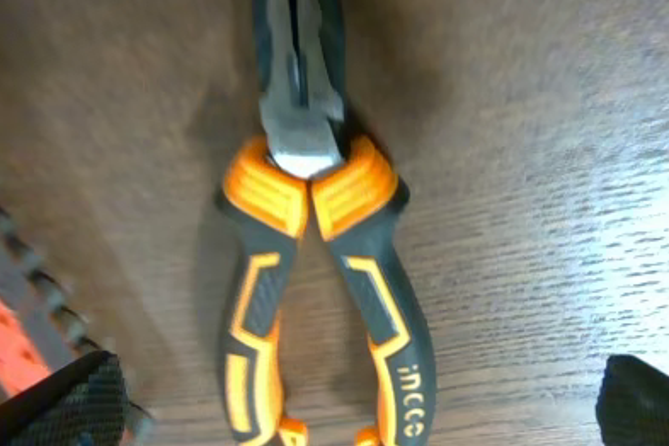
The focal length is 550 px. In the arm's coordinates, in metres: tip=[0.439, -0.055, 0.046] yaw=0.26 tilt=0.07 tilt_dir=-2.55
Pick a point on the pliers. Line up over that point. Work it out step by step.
Pliers: pixel (302, 164)
Spot straight below the gripper: (366, 268)
Offset right in the picture ≈ -0.014 m
Offset up in the picture ≈ 0.024 m
Picture right, in the arm's axes = (cos(yaw), sin(yaw)) = (cos(0.26), sin(0.26)) = (0.966, 0.257)
Picture up, in the arm's axes = (-sin(yaw), cos(yaw)) = (-0.257, 0.966)
Move = offset right * picture right + offset up * picture up = -0.014 * (0.966, 0.257) + 0.024 * (-0.257, 0.966) = (-0.020, 0.020) m
Target = tip + move = (0.439, -0.055) + (-0.020, 0.020) = (0.419, -0.035) m
Length of the move = sqrt((-0.020)^2 + 0.020^2) = 0.028 m
Lined up before the move (within 0.02 m)? 0.028 >= 0.02, so no
